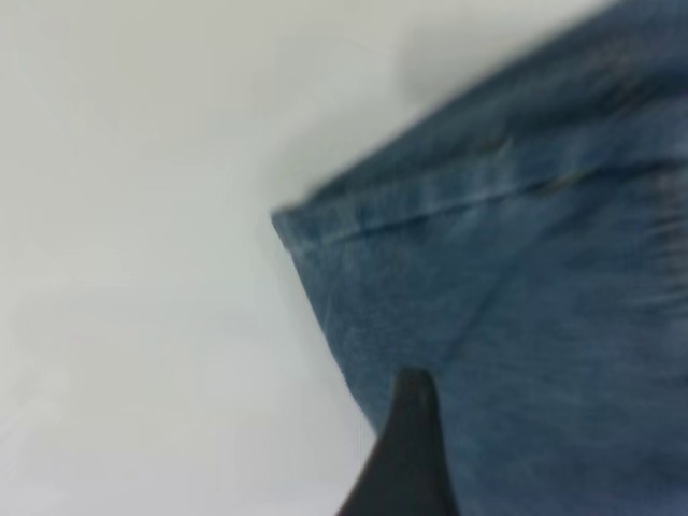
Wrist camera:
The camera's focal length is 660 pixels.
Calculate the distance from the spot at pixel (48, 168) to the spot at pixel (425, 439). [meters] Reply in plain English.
Straight-line distance, the spot at pixel (48, 168) to the spot at pixel (425, 439): 0.22 meters.
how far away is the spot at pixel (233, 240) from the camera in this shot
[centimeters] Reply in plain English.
Along the camera's viewing axis, the spot at pixel (233, 240) is 26 centimeters out.
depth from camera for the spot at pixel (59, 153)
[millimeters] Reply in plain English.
Seen from the camera, the spot at pixel (59, 153) lies at a depth of 264 millimeters.
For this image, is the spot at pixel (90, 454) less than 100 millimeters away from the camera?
Nope.
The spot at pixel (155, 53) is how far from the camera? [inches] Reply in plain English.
The distance from the camera to the spot at pixel (155, 53) is 10 inches.
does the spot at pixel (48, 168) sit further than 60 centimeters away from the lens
Nope.
